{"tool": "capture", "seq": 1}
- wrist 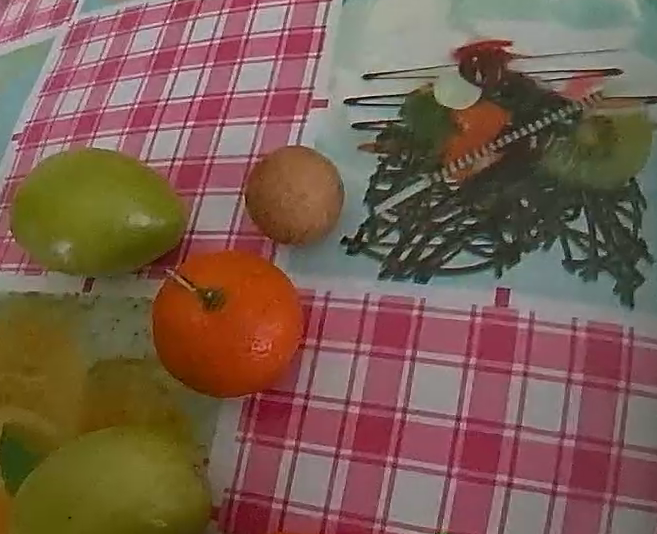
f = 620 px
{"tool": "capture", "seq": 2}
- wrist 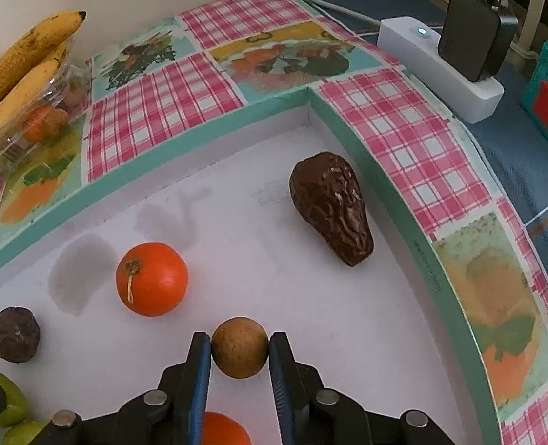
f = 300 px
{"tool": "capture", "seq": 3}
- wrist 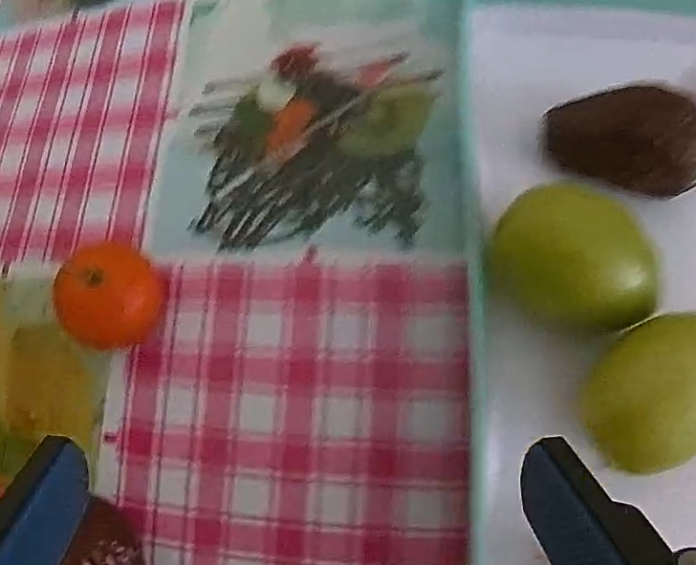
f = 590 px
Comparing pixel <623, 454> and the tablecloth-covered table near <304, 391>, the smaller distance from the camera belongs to pixel <623, 454>.
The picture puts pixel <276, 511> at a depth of 17 centimetres.
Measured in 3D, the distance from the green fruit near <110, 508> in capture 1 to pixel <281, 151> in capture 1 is 10 centimetres.
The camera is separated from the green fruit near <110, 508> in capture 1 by 12 centimetres.
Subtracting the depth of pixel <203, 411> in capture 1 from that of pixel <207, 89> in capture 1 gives 5 centimetres.
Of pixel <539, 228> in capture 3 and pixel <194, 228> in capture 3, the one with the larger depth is pixel <194, 228> in capture 3.
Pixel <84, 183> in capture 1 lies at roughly 16 centimetres from the camera.
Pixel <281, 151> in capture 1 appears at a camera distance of 16 centimetres.
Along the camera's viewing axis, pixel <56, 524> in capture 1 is 12 centimetres out.
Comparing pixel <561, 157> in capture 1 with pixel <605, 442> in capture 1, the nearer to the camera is pixel <605, 442> in capture 1.
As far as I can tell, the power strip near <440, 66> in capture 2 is 19 centimetres from the camera.
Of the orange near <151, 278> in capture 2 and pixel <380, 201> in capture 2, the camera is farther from pixel <380, 201> in capture 2.
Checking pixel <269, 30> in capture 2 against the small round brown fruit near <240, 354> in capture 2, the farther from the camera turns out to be pixel <269, 30> in capture 2.
